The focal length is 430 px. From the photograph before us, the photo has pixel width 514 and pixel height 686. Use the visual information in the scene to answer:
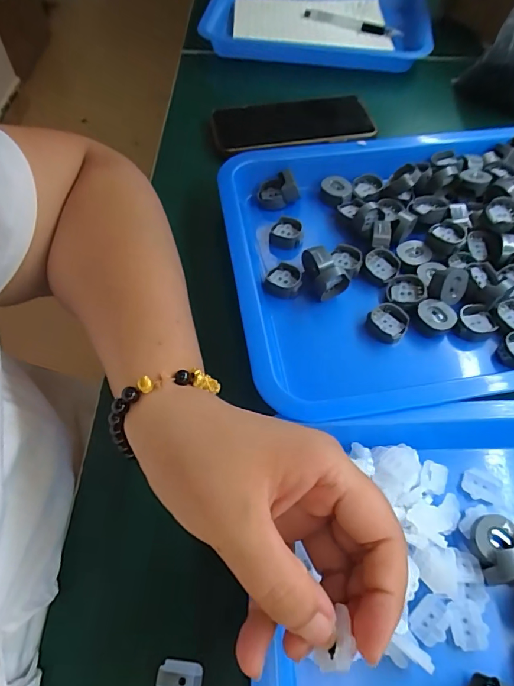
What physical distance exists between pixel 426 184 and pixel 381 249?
8.2 cm

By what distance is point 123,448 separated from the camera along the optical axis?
21.7 centimetres

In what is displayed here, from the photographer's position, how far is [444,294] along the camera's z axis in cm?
32.0

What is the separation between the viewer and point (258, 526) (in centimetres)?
16.1

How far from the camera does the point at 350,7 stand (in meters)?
0.54

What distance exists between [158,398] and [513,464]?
22.7 cm

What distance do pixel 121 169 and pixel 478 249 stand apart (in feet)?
0.94

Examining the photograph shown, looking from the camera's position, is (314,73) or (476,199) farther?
(314,73)

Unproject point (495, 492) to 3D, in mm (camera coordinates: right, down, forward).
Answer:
(144, 90, 259)

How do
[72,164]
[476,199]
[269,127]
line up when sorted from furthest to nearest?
1. [269,127]
2. [476,199]
3. [72,164]

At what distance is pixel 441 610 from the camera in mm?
224

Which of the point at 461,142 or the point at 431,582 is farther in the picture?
the point at 461,142

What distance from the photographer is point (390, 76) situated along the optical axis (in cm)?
49.4

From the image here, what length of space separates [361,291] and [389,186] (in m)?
0.11

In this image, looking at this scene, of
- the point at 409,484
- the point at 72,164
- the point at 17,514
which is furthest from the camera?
the point at 72,164

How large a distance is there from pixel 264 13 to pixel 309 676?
658mm

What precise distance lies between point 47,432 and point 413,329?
0.26 meters

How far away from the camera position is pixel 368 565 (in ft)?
0.54

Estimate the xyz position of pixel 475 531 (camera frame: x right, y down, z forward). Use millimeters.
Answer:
(119, 103, 235)

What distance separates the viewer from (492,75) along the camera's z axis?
1.450 feet

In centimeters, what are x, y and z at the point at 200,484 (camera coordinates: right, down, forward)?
(-2.2, 5.6, 17.0)

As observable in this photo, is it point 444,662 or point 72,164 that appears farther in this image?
point 72,164

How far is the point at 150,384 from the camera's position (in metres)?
0.20
